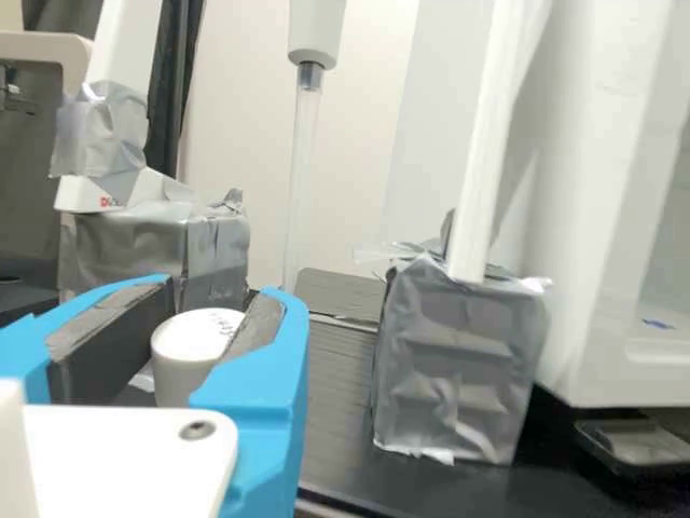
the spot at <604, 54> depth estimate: 0.29 meters
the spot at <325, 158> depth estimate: 1.10 meters
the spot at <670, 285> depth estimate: 0.49 meters
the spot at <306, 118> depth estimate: 0.30 meters
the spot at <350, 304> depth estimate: 0.59 meters
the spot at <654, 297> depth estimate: 0.49 meters
